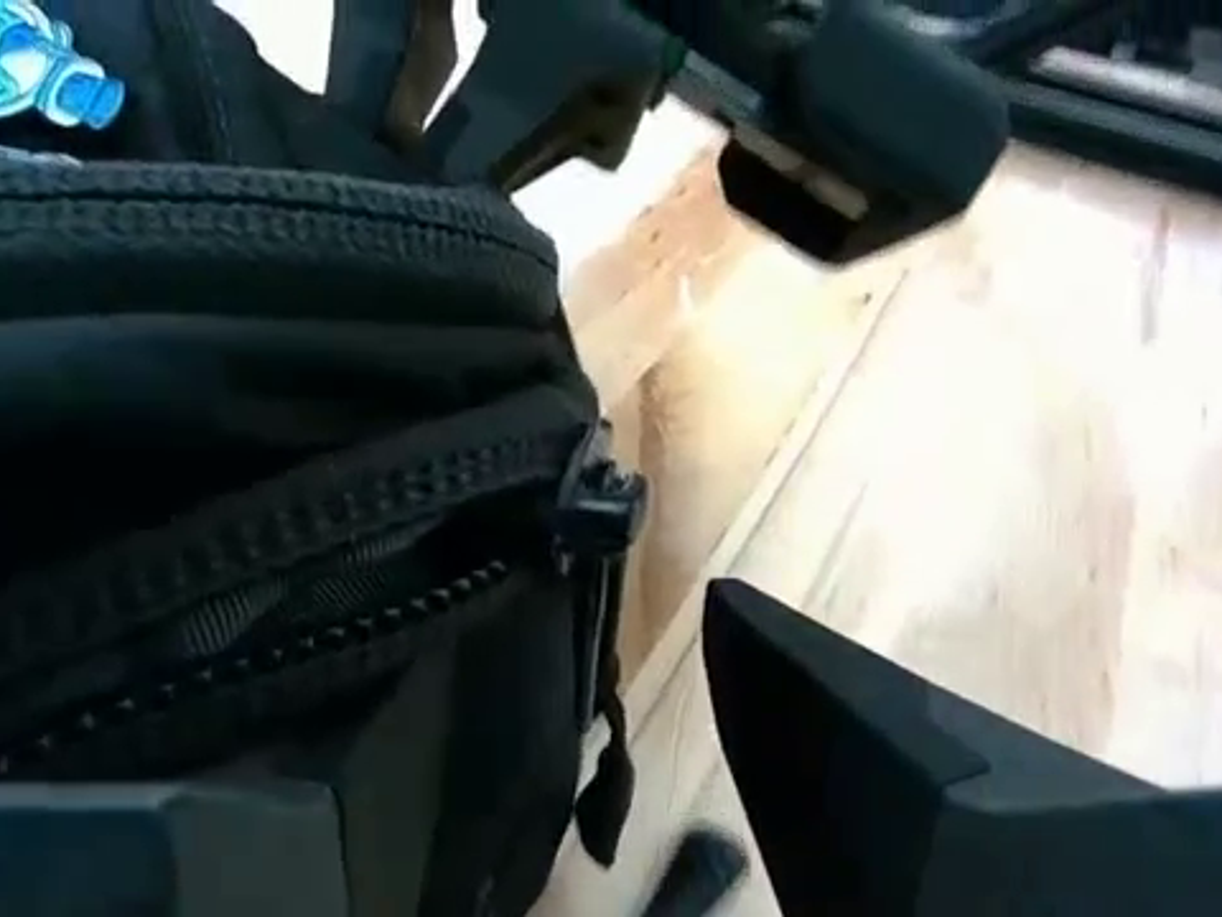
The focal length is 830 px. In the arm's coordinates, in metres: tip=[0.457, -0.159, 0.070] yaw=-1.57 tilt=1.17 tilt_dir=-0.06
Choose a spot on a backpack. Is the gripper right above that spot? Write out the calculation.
Backpack: pixel (52, 584)
Spot straight below the gripper: (579, 610)
Offset right in the image ≈ -0.055 m
Offset up in the image ≈ -0.021 m (as if seen from straight overhead; perspective puts the point's pixel above the landing spot)
Image right, in the arm's axes = (cos(yaw), sin(yaw)) = (cos(-1.57), sin(-1.57)) = (0.001, -1.000)
Image up, in the arm's axes = (-sin(yaw), cos(yaw)) = (1.000, 0.001)
Move = offset right * image right + offset up * image up = -0.055 * (0.001, -1.000) + (-0.021) * (1.000, 0.001) = (-0.021, 0.055) m
Target = tip + move = (0.457, -0.159) + (-0.021, 0.055) = (0.436, -0.104) m
Length of the move = sqrt((-0.021)^2 + 0.055^2) = 0.059 m
Lined up (within 0.02 m)? 0.059 >= 0.02, so no
